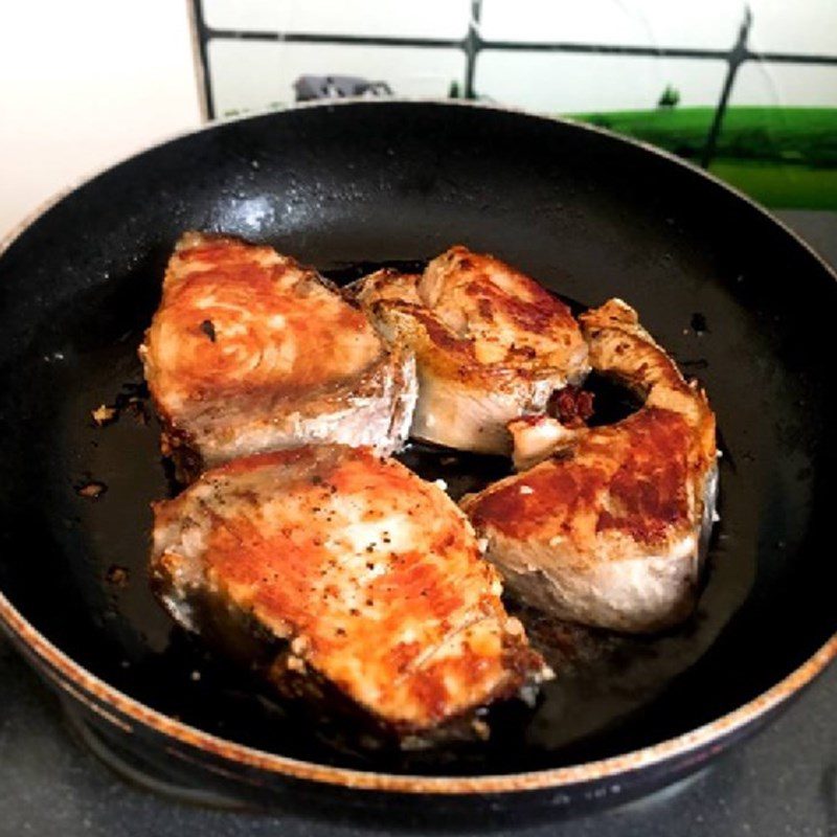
[request] How much distance separates the camera from the seared fish steak near [342, 583] in centimetres?
[reply] 52.3 cm
[request] Is the seared fish steak near [342, 583]'s width bigger than 4 cm? (Y/N)
[reply] Y
[request] Check the length of the seared fish steak near [342, 583]. Give it in centimetres.
[reply] 12.8 cm
